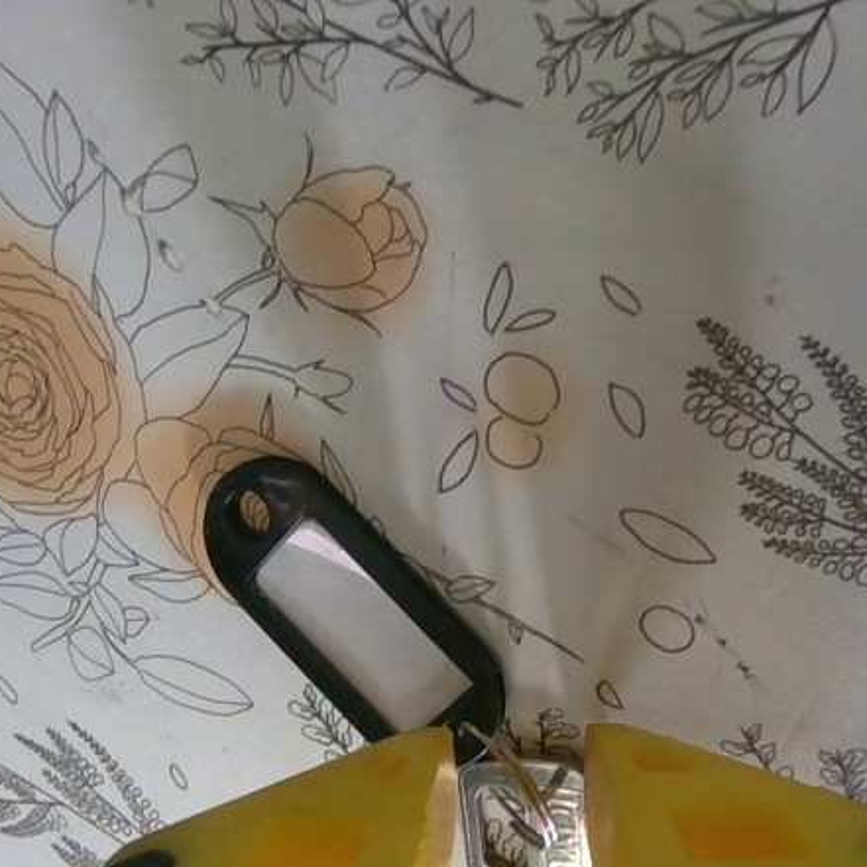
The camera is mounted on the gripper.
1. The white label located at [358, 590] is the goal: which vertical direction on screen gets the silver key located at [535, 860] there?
Up.
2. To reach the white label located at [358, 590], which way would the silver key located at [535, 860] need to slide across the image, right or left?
Left.
